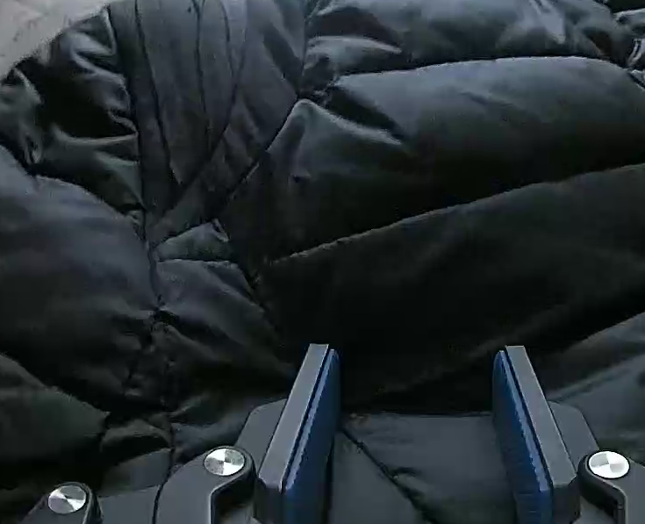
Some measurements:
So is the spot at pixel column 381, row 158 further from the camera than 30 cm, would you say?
no

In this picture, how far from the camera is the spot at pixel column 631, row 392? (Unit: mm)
around 133 mm

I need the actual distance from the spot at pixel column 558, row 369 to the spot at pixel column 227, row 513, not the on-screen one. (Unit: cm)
around 10.5 cm

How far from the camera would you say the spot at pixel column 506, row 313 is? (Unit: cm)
around 14.4 cm

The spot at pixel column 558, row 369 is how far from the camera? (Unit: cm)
around 14.2 cm

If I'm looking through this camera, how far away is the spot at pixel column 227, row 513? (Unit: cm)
around 7.8 cm

